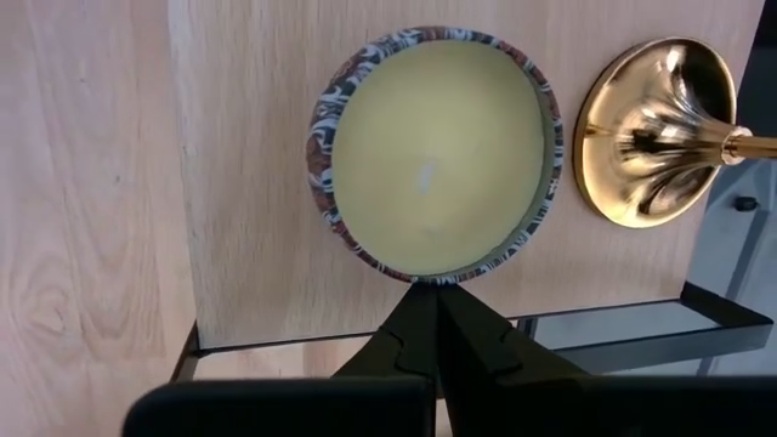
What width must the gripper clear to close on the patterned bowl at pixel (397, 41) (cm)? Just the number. 6.1
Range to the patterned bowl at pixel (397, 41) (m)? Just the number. 0.077
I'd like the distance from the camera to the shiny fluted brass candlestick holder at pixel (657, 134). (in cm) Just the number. 12.9
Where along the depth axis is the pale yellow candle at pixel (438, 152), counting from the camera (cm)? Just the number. 9.3
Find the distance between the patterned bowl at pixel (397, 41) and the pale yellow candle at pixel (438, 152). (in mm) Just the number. 27
